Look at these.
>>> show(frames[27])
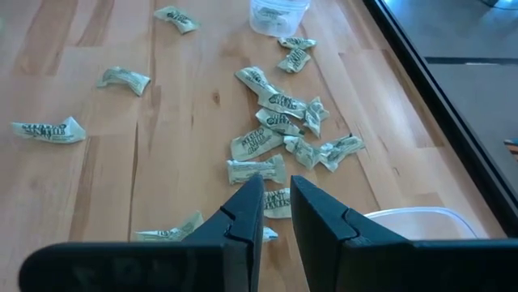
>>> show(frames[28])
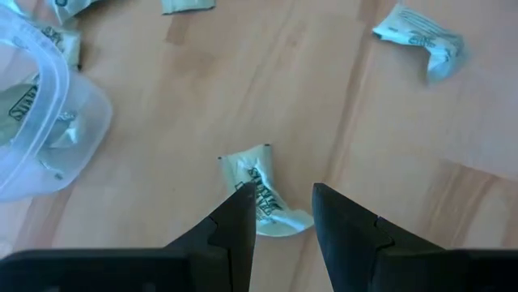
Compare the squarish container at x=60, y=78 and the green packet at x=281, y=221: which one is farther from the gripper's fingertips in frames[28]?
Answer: squarish container
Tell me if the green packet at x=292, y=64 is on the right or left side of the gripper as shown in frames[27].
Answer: right
